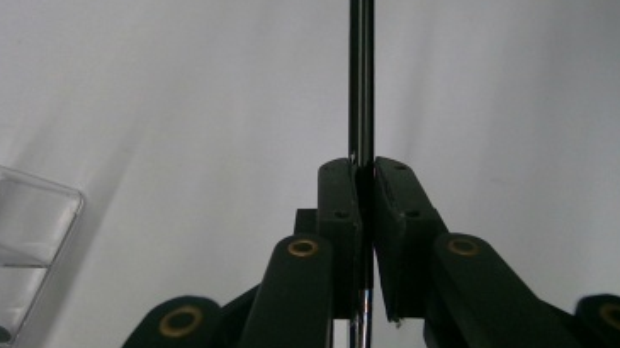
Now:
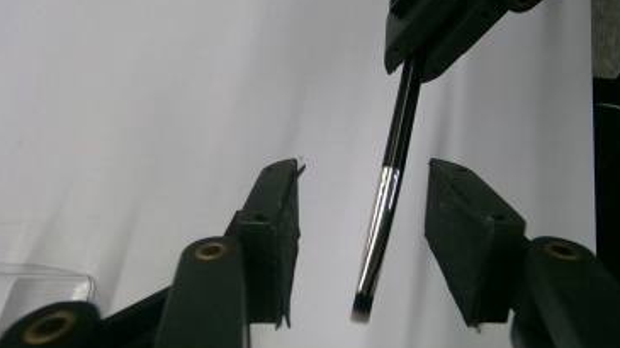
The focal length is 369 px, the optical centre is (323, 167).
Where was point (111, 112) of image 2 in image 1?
[126, 24]
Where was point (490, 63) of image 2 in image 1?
[544, 29]
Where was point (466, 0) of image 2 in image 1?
moved
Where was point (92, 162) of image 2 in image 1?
[98, 72]
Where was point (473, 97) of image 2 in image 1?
[522, 61]
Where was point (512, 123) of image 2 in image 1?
[560, 93]
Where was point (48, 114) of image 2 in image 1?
[56, 16]
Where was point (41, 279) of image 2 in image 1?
[26, 187]
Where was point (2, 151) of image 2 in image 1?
[0, 48]
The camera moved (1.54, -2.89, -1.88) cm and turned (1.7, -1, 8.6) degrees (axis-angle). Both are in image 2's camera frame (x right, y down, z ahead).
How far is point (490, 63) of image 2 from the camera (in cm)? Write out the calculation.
In image 1: (544, 29)
Lens distortion: small
Without the rotation = (544, 29) rotated by (-1.7, 1, -8.6) degrees = (528, 8)
Parallax in y = 8 − 63 = -55 px
Pixels from centre = 8 − 167 = -159 px
Depth = (focal length × move down − pixels from centre × move ahead) / parallax = (369 × (-2.89) − (-159) × (-1.88)) / (-55) = (-1066.41 − 298.92) / (-55) = -1365.33 / (-55) = 24.8 cm
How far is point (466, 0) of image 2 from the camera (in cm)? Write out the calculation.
In image 1: it moved, so can't triangulate
Estimated depth ≈ 12.3 cm
